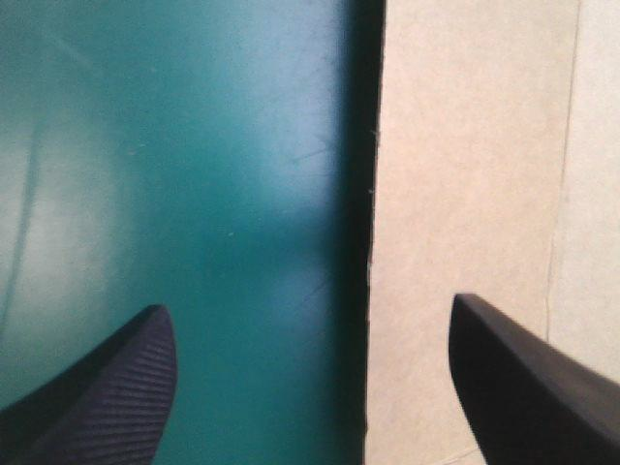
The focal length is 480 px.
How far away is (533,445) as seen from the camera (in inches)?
3.19

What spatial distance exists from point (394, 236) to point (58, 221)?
5.38 inches

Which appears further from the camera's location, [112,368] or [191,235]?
[191,235]

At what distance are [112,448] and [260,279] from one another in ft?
0.39

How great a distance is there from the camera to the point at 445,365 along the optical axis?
216mm

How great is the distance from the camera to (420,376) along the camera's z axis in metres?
0.21

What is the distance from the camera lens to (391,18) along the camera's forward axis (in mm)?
198

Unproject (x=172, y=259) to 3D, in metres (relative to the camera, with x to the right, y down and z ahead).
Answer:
(-0.055, 0.021, 0.197)

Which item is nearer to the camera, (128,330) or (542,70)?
(128,330)

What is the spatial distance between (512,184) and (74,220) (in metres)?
0.18

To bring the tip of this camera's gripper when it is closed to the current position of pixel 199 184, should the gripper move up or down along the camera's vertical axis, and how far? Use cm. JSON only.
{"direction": "up", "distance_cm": 4.1}

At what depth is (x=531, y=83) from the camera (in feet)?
0.69

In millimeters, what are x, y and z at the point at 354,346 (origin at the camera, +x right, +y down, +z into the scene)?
(21, 61, 213)

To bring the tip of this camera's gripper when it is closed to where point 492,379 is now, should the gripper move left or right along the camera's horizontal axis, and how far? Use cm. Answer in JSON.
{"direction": "right", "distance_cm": 3.5}

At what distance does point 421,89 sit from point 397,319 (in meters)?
0.10

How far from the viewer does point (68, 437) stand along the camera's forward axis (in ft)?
0.23

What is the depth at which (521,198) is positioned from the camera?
0.21 m

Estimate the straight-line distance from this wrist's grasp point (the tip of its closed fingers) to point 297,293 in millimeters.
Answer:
86

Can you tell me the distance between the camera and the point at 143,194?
0.633 ft

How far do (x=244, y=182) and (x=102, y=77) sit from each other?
0.222ft

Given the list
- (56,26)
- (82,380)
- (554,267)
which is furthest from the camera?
(554,267)

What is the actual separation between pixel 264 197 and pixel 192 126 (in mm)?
41

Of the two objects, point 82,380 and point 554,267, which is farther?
point 554,267

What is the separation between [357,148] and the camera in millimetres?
203

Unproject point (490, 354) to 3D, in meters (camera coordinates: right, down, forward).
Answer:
(0.037, 0.029, 0.096)

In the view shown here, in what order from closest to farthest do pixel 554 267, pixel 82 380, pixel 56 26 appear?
pixel 82 380 < pixel 56 26 < pixel 554 267

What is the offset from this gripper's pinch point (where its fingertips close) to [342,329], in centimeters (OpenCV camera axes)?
(1.4, 2.2, 9.1)
